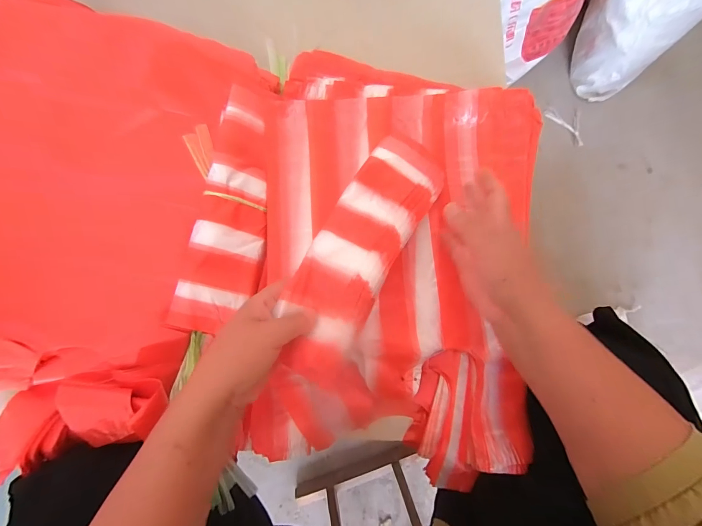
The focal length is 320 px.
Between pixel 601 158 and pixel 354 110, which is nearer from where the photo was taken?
pixel 354 110

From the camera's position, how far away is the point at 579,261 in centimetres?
90.7

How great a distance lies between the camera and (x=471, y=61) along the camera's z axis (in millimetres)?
524

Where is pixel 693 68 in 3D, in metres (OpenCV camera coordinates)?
(0.985, -0.560, 0.924)

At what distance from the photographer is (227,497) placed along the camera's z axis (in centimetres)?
36.5

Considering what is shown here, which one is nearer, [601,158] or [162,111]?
[162,111]

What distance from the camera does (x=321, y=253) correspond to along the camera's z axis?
321mm

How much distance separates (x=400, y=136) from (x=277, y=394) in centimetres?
35.4

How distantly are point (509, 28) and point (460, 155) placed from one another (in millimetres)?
616

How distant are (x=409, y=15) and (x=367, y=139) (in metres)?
0.28

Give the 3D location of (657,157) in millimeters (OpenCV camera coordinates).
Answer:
(862, -298, 905)

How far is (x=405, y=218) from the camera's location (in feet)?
1.18

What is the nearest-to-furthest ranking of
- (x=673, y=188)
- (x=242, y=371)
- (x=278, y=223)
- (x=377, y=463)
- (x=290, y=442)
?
(x=242, y=371), (x=290, y=442), (x=278, y=223), (x=377, y=463), (x=673, y=188)

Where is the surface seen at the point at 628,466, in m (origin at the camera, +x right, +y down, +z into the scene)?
(0.222, 0.162, 0.257)

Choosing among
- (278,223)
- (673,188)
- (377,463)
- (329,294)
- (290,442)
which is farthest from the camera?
(673,188)

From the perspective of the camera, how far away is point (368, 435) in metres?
0.78

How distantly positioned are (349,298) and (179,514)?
22.0 cm

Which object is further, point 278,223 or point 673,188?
point 673,188

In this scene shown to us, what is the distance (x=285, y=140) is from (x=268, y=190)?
0.07 m

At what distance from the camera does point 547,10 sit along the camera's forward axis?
0.77m

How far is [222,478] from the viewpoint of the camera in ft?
1.19

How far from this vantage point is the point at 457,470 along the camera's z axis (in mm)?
369

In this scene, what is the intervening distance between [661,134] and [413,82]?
94.9 cm
